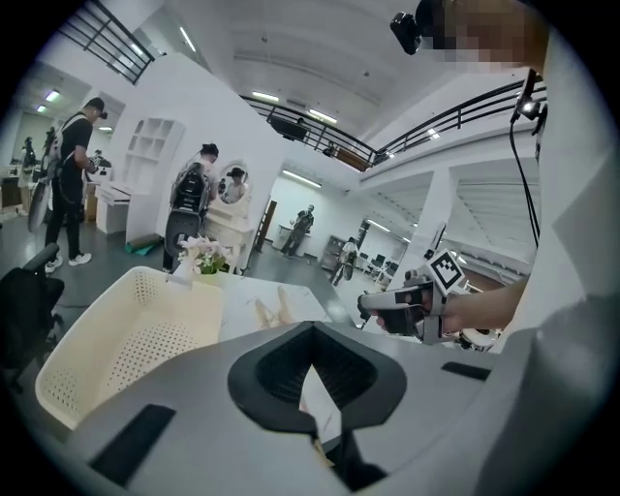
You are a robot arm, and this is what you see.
Prompt: For this image, determine the depth of the spot at (222, 149).
Response: 1.64 m.

Prompt: Answer this for the image: the spot at (265, 294) closer to the camera than the spot at (221, 296)?
Response: No.

Prompt: For the spot at (403, 233) and the spot at (290, 275), whose distance to the camera is larger?
Response: The spot at (403, 233).

Prompt: Depth estimate for the spot at (393, 202), please.
Response: 3.77 m.

Prompt: Length of the straight line joining the spot at (393, 202) and the spot at (221, 296)?
Response: 4.58 m.

Prompt: Depth reading at the spot at (194, 137)?
Response: 1.49 m.

Prompt: What's the length of the vector from the spot at (403, 233) to the spot at (290, 275)?
Response: 4.59 m.

